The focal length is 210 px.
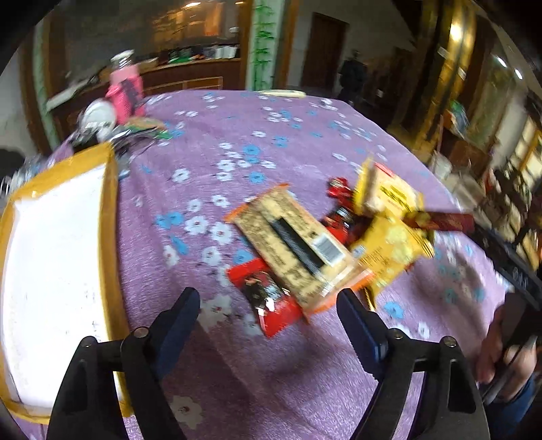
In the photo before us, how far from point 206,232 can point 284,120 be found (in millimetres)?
336

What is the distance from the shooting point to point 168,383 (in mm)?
108

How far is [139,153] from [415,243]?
0.390 metres

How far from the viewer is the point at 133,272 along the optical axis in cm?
16.2

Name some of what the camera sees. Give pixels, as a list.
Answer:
- yellow-edged box (57, 270)

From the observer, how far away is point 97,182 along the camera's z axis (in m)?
0.213

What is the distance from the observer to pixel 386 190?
200mm

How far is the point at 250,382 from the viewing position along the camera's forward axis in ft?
0.388

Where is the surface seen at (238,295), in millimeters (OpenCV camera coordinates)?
(-23, 50, 161)

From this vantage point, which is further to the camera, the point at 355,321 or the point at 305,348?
the point at 305,348

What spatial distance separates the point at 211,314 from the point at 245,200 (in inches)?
5.22

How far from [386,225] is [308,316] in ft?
0.351

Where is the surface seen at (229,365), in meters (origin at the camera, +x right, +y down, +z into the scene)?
(-0.027, 0.094, 0.125)

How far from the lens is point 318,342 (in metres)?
0.144

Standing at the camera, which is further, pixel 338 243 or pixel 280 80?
pixel 280 80

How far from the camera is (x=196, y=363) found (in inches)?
4.82

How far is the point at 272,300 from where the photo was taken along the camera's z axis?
150mm

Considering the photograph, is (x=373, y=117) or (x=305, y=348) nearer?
(x=305, y=348)
